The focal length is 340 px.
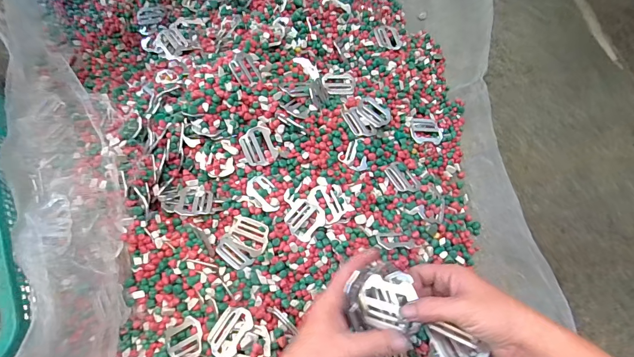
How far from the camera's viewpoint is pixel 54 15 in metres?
0.658

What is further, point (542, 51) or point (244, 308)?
point (542, 51)

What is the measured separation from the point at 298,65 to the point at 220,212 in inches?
10.74

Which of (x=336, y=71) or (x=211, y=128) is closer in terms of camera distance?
(x=211, y=128)

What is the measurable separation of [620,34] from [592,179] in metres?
0.658

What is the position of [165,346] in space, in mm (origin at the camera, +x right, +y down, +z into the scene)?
(-192, 212, 429)

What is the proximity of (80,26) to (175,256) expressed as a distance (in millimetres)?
525

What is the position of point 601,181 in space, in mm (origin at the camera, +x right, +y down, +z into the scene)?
(486, 5, 581)

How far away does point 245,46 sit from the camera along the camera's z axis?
547 millimetres

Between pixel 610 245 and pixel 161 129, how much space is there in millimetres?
720

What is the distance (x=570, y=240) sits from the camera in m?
0.540

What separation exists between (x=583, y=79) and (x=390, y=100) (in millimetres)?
414

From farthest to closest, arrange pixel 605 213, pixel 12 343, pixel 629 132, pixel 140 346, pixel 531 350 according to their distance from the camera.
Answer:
1. pixel 629 132
2. pixel 605 213
3. pixel 140 346
4. pixel 12 343
5. pixel 531 350

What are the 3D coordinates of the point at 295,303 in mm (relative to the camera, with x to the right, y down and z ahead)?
(-28, 161, 437)

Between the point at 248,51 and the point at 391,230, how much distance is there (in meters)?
0.362

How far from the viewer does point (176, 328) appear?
0.433 m

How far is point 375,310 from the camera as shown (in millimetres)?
346

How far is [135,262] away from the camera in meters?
0.440

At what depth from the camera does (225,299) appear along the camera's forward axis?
17.03 inches

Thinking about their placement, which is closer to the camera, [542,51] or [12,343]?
[12,343]

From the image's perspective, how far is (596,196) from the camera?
0.572 meters

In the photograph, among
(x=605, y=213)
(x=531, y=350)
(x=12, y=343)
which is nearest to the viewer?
(x=531, y=350)

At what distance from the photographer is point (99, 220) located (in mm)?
453
